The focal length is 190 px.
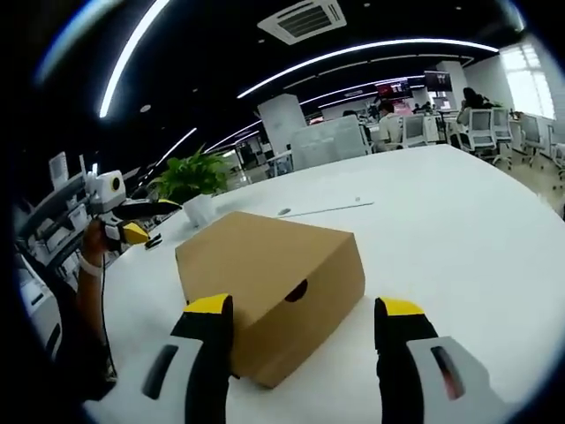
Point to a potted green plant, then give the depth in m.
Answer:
(190,181), 0.662 m

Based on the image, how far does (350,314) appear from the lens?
183 mm

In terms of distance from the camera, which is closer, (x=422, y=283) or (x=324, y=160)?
(x=422, y=283)

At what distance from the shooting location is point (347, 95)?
15.635 feet

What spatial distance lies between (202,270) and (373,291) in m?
0.21

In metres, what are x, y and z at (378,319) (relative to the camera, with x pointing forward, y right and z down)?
(0.088, 0.047, 0.060)

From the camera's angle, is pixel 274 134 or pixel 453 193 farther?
pixel 274 134

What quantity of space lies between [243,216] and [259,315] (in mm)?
246

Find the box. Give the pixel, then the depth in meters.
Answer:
(265, 283), 0.142 meters

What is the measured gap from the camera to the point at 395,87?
2.23 metres

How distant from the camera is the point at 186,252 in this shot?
27.6 centimetres

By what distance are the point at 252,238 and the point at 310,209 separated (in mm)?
282

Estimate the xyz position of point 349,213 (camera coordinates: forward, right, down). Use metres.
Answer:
(0.404, 0.118, -0.005)

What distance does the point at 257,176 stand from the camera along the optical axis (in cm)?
511.6

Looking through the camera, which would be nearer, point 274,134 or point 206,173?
point 206,173

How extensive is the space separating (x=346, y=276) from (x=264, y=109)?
5652 millimetres

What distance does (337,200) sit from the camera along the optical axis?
0.49m

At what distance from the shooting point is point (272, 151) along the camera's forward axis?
5.23m

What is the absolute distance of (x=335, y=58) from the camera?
3.23 m
